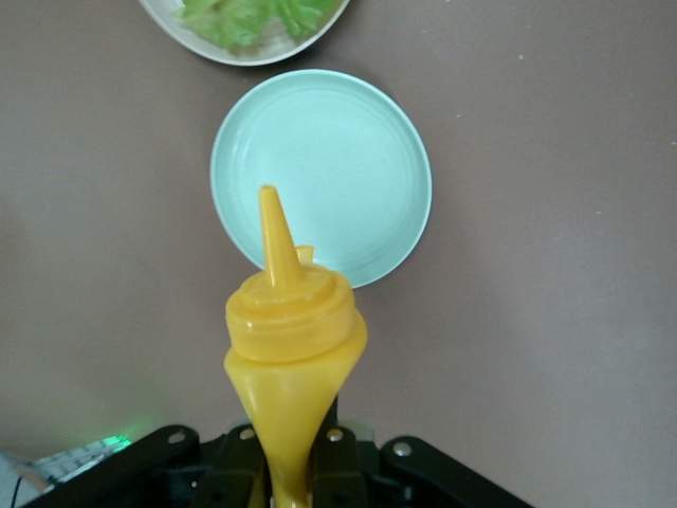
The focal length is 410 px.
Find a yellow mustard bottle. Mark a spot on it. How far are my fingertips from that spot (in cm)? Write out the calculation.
Where the fingertips would meet: at (314, 405), depth ≈ 16.4 cm
Yellow mustard bottle: at (297, 330), depth ≈ 11.3 cm
Ahead = object depth - fingertip depth = 11.3 - 16.4 = -5.1 cm
Right of the fingertips ≈ -0.1 cm
Down from the fingertips ≈ -3.9 cm
Distance = √(ahead² + right² + down²) = √((-5.1)² + (-0.1)² + (-3.9)²) = 6.4 cm
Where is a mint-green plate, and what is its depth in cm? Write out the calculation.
Position in the image: (318, 134)
Edges: (212, 151), (430, 198)
Size in the image = √((430 - 212)² + (198 - 151)²) = 223 px
True size ≈ 19.5 cm
Depth = focal length · true size / size in the image = 410 · 19.5 / 223 = 35.9 cm
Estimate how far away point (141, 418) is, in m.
0.572
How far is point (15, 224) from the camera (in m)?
0.466
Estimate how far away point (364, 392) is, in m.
0.479
